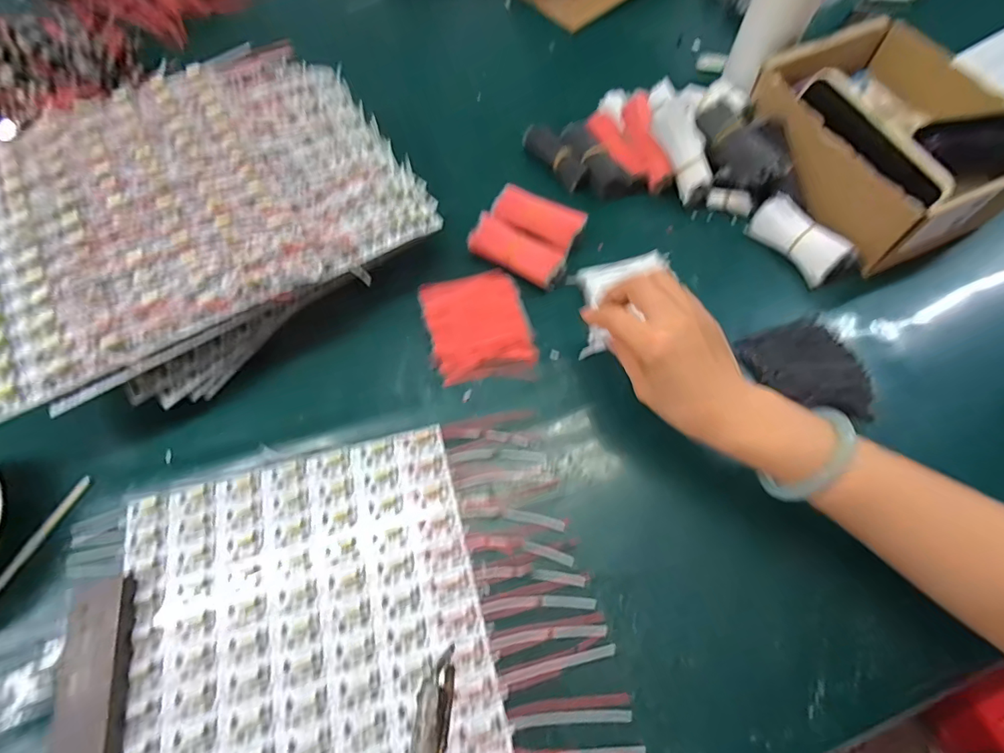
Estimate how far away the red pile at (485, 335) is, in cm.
43.9
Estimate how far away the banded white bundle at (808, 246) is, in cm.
45.7
